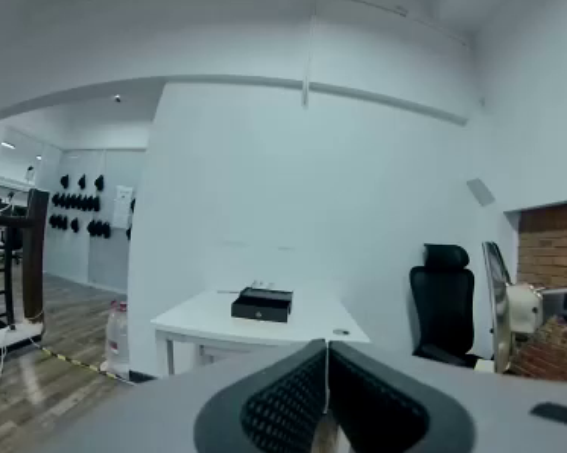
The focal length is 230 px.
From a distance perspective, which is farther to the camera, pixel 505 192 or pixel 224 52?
pixel 224 52

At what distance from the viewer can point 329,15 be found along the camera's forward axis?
1452 millimetres

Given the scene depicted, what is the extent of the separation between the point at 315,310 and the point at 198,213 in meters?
0.909

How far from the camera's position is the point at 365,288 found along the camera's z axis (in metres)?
1.331

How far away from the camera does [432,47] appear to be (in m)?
1.387

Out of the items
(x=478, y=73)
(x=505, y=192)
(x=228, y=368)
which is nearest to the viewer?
(x=228, y=368)

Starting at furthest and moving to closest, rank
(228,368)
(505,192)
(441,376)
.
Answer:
1. (505,192)
2. (228,368)
3. (441,376)

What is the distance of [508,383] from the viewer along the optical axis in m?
0.043

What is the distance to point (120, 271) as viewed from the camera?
344.9 cm

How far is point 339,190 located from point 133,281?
1481 millimetres

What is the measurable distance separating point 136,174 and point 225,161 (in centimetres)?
280.7

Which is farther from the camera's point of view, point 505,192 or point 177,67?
point 177,67

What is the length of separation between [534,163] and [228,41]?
89.68 inches

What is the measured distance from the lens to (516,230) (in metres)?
1.129

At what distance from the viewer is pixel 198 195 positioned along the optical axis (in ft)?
4.712

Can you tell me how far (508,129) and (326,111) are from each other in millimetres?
1339

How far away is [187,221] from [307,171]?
2.660ft

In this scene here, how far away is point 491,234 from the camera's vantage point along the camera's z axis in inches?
47.29

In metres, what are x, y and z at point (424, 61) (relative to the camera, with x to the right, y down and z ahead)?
(1.071, -1.349, 1.379)

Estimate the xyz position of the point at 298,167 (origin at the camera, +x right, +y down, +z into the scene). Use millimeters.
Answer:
(89, -366, 1410)

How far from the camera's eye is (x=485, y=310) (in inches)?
48.94

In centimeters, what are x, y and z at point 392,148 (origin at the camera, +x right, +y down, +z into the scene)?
(72.4, -54.0, 138.9)

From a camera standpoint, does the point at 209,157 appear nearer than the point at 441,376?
No
